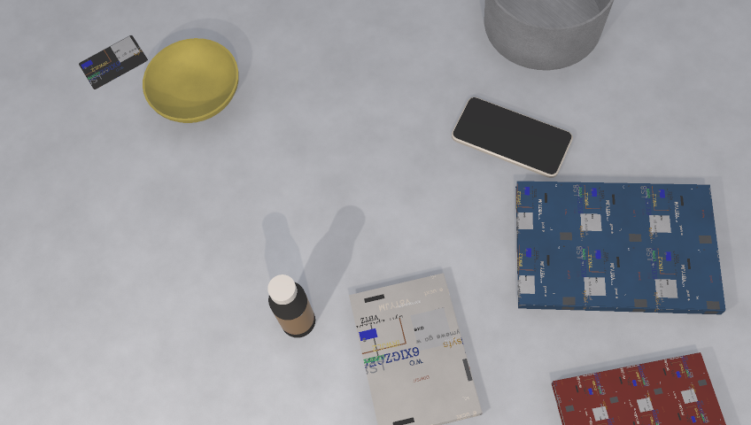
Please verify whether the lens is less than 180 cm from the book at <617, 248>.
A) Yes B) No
A)
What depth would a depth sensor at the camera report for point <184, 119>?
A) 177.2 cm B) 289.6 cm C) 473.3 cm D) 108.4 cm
D)
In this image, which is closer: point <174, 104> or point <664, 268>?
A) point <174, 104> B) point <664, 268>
B)
